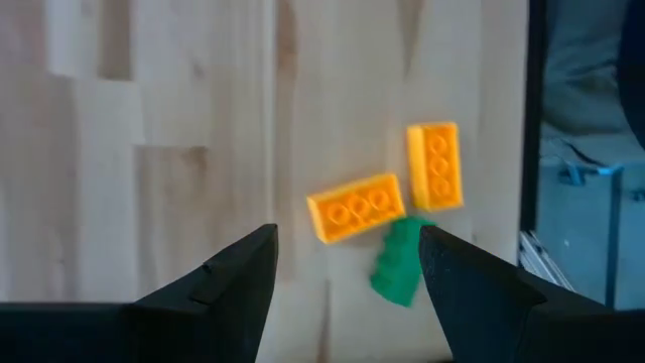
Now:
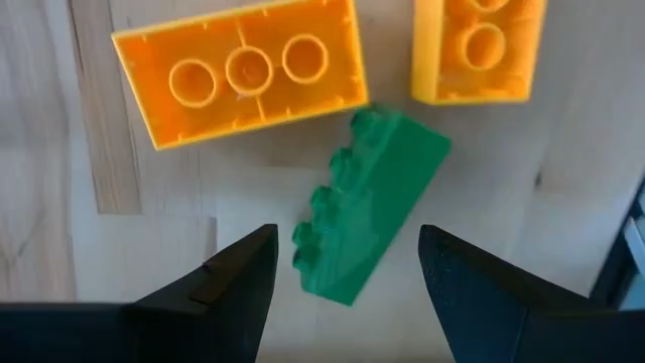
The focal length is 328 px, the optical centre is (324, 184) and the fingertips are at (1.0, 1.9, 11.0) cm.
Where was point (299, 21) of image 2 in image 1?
[376, 186]
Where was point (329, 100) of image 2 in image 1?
[387, 213]
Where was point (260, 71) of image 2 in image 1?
[362, 207]
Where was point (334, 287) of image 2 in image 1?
[397, 296]
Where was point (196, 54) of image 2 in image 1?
[339, 203]
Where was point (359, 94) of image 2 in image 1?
[399, 209]
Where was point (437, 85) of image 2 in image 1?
[428, 200]
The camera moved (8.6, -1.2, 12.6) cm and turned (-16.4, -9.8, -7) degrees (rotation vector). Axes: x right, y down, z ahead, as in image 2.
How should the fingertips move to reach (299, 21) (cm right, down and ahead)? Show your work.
Match in image 1: (376, 186)
Lens distortion: small
Without the rotation = (376, 186) rotated by (16.4, 9.8, 7) degrees = (445, 98)
Shift in x = 445 - 299 = 146 px
Pixels from centre = 445 - 324 = 121 px
Depth = (focal length * move right - pixels from centre * move ahead) / shift = (328 * 8.6 - 121 * 12.6) / 146 = (2820.8 - 1524.6) / 146 = 1296.2 / 146 = 8.9 cm
Right of the camera = (x - centre x) * depth / focal length = (299 - 324) * 8.9 / 328 = -0.7 cm
Down from the camera = (y - centre y) * depth / focal length = (21 - 184) * 8.9 / 328 = -4.4 cm
From the fingertips = (right, down, depth) - fingertips = (-0.7, -4.4, 8.9) - (1.0, 1.9, 11.0) = (-1.7, -6.3, -2.1) cm
Is that point where the fingertips would close? no
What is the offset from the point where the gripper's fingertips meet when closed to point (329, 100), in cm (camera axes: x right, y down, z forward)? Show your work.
Match in image 1: (387, 213)
Lens distortion: small
Without the rotation = (387, 213) rotated by (16.4, 9.8, 7) degrees = (451, 129)
Shift in x = 451 - 329 = 122 px
Pixels from centre = 451 - 324 = 127 px
Depth = (focal length * move right - pixels from centre * move ahead) / shift = (328 * 8.6 - 127 * 12.6) / 122 = (2820.8 - 1600.2) / 122 = 1220.6 / 122 = 10.0 cm
Right of the camera = (x - centre x) * depth / focal length = (329 - 324) * 10.0 / 328 = 0.2 cm
Down from the camera = (y - centre y) * depth / focal length = (100 - 184) * 10.0 / 328 = -2.6 cm
From the fingertips = (right, down, depth) - fingertips = (0.2, -2.6, 10.0) - (1.0, 1.9, 11.0) = (-0.8, -4.5, -1.0) cm
Is that point where the fingertips would close? no
